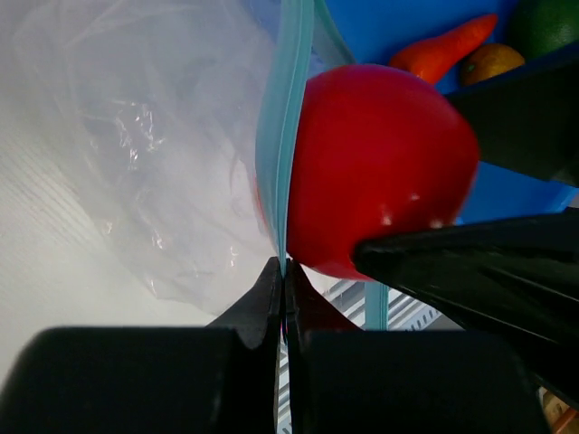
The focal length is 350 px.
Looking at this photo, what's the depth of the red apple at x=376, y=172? ~11.0 centimeters
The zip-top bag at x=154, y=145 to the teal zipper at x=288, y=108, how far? ~18.5 centimeters
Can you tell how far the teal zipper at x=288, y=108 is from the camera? ~12.0 centimeters
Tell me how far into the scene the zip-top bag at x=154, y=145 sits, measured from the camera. ~27.2 centimeters
